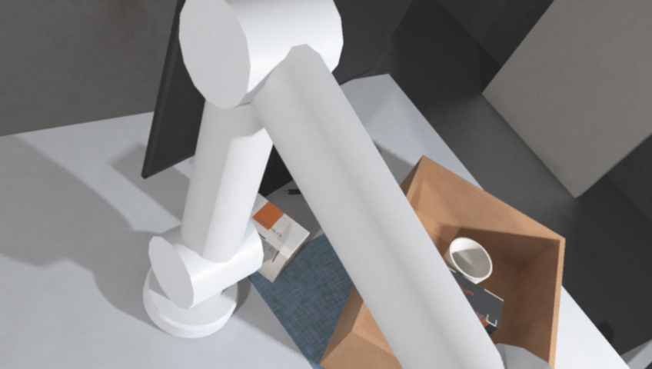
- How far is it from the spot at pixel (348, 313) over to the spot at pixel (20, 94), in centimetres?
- approx. 178.8 centimeters
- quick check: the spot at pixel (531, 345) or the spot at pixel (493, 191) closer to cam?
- the spot at pixel (531, 345)
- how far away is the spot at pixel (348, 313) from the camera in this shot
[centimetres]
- approx. 82.7 centimeters
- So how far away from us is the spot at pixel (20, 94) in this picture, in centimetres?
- approx. 207.8 centimeters
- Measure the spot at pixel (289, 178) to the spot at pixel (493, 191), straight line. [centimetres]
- approx. 197.3 centimeters
